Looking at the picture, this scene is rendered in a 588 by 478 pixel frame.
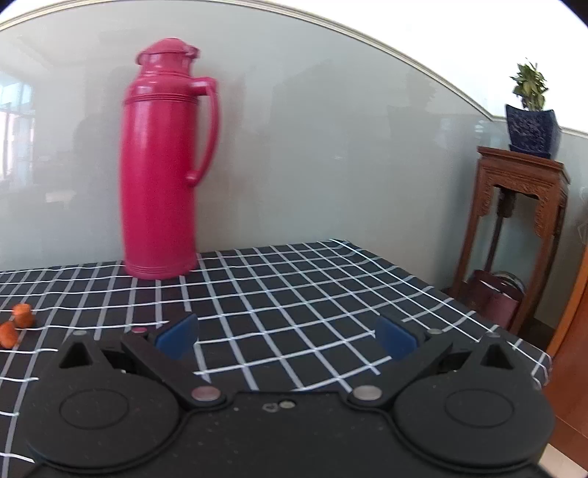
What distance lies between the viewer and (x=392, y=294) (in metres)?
0.417

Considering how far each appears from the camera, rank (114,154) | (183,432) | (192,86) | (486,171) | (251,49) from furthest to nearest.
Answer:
1. (486,171)
2. (251,49)
3. (114,154)
4. (192,86)
5. (183,432)

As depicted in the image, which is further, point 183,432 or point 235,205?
point 235,205

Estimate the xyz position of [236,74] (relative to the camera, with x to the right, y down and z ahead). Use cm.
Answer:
(-10.6, -36.1, 47.4)

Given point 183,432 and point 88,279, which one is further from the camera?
point 88,279

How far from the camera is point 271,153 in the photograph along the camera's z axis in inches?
22.13

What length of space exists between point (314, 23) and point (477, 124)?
851 mm

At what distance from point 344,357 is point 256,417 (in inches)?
9.72

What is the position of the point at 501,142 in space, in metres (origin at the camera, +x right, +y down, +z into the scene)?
(1.036, -0.525, 0.950)

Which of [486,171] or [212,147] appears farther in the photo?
[486,171]

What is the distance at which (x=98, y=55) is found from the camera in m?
0.331

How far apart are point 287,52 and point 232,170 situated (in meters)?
0.307

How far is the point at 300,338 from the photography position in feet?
0.998

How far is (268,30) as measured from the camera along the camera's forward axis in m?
0.461

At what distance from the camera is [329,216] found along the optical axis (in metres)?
0.674

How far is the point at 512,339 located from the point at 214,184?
59.2 centimetres

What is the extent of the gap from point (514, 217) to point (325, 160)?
37.90 inches

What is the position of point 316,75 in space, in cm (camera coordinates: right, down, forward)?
(6.8, -40.8, 54.6)

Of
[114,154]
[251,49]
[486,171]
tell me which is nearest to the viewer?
[114,154]

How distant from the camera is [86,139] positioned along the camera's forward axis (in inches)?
15.10

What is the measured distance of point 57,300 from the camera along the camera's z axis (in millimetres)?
292

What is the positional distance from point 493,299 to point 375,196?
521 mm

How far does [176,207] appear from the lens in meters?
0.399
